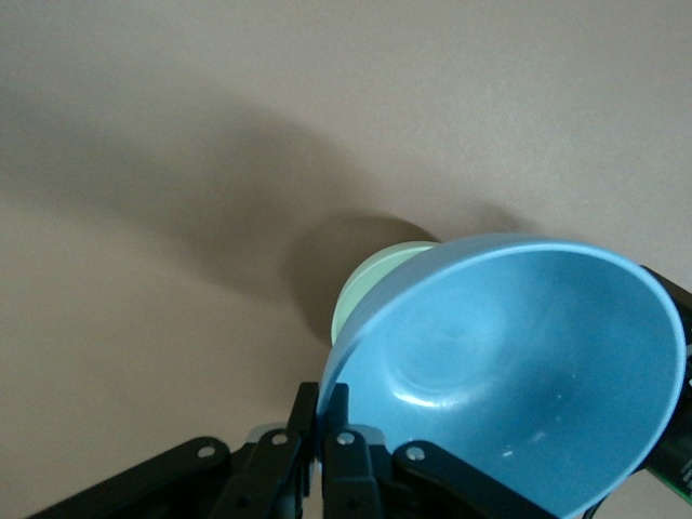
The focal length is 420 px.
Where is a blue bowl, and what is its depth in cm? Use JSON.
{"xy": [522, 351], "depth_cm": 19.1}
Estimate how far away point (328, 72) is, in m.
0.286
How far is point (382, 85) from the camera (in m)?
0.293
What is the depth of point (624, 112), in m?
0.321
